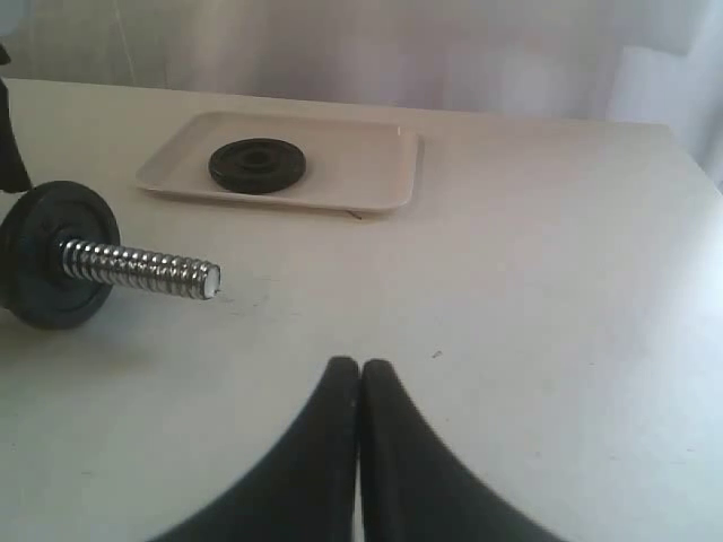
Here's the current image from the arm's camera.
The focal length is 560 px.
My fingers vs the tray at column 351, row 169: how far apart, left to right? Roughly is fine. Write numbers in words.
three millimetres left
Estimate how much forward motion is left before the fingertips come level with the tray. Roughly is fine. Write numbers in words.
four hundred forty-three millimetres
